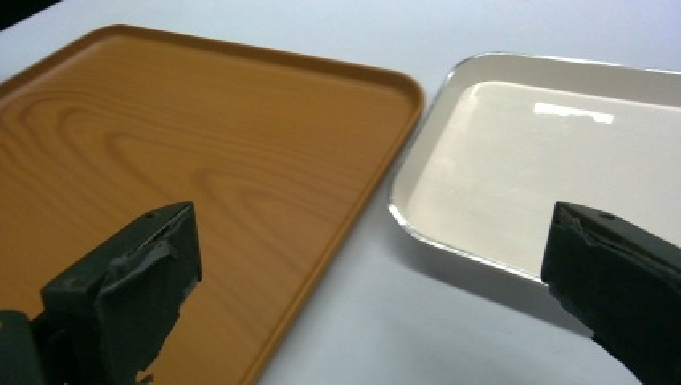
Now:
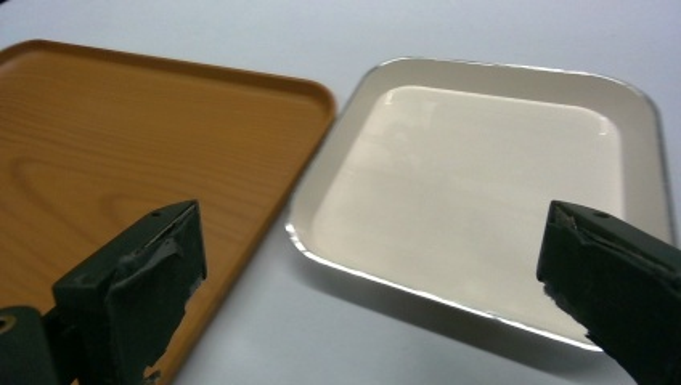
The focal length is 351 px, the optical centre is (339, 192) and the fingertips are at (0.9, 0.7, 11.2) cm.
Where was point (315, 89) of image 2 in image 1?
[399, 79]
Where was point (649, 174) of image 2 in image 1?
out of view
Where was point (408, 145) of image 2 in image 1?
[499, 140]
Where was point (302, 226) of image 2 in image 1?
[400, 210]
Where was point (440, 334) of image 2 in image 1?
[544, 321]
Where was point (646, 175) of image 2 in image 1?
out of view
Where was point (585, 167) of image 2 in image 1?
out of view
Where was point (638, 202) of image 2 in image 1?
out of view
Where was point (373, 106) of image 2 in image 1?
[459, 100]
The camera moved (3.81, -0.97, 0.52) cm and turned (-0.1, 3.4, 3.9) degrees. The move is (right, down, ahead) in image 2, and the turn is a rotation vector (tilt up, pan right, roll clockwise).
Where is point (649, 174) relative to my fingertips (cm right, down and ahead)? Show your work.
Match in image 1: out of view, so can't triangulate
Estimated depth ≈ 15.4 cm
Right of the camera ≈ 13.8 cm
Down from the camera ≈ -0.8 cm
Offset = (right, down, depth) - fingertips = (13.8, -0.8, 15.4) - (0.9, 0.7, 11.2) = (12.9, -1.5, 4.2) cm
Would closing now pinch that exact spot? no
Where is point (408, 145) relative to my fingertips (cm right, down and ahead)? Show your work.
Match in image 1: (499, 140)
Lens distortion: small
With the camera's turn undone = (499, 140) rotated by (0.1, -3.4, -3.9) degrees = (471, 131)
Shift in x = 471 - 408 = 63 px
Pixels from centre = 471 - 339 = 132 px
Depth = (focal length × move right - pixels from centre × move ahead) / shift = (351 × 3.81 - 132 × 0.52) / 63 = (1337.31 - 68.64) / 63 = 1268.67 / 63 = 20.1 cm
Right of the camera = (x - centre x) × depth / focal length = (408 - 339) × 20.1 / 351 = 4.0 cm
Down from the camera = (y - centre y) × depth / focal length = (145 - 192) × 20.1 / 351 = -2.7 cm
Offset = (right, down, depth) - fingertips = (4.0, -2.7, 20.1) - (0.9, 0.7, 11.2) = (3.1, -3.4, 8.9) cm
Would closing now pinch that exact spot? no
